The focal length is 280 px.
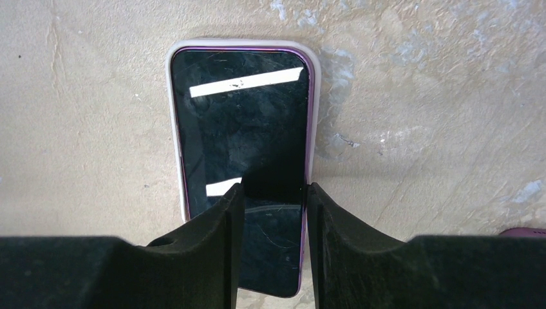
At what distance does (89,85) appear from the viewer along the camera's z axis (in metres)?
0.158

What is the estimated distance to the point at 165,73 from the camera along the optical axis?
0.147 metres

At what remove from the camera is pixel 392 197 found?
0.523ft

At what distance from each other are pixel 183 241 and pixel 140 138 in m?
0.115

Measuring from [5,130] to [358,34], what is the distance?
22.4cm

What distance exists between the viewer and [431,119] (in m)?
0.138

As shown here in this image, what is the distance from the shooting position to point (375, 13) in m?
0.122

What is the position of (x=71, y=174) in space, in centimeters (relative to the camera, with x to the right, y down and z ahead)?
(-14.1, 1.0, 18.8)

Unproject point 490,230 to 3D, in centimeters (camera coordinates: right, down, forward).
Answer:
(12.3, 4.1, 15.9)

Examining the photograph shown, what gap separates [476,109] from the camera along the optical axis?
0.132m

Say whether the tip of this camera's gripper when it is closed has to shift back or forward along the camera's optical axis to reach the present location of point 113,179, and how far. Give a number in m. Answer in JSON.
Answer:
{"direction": "forward", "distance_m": 0.035}

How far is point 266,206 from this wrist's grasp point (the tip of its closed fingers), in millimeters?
15

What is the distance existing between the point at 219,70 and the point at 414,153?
0.108 m

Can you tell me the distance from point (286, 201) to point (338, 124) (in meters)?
0.050

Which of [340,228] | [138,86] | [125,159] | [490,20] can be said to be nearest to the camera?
[340,228]

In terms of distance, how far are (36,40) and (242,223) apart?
15.0cm

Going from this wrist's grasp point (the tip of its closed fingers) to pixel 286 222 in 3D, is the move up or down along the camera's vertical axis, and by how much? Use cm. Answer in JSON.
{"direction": "down", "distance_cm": 2.1}

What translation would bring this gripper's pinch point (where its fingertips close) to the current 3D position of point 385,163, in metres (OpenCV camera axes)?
(0.060, -0.013, 0.002)

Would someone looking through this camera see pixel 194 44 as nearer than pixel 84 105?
Yes

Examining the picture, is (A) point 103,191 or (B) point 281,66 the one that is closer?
(B) point 281,66

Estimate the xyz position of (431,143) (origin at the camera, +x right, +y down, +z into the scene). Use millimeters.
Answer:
(78, -8, 143)

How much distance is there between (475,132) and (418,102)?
0.033m

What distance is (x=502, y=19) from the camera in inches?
4.55

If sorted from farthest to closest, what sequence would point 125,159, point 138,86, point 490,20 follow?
1. point 125,159
2. point 138,86
3. point 490,20

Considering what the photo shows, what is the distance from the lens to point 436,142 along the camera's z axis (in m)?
0.142

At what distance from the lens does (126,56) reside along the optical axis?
0.482 ft

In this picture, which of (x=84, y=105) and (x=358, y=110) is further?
(x=84, y=105)
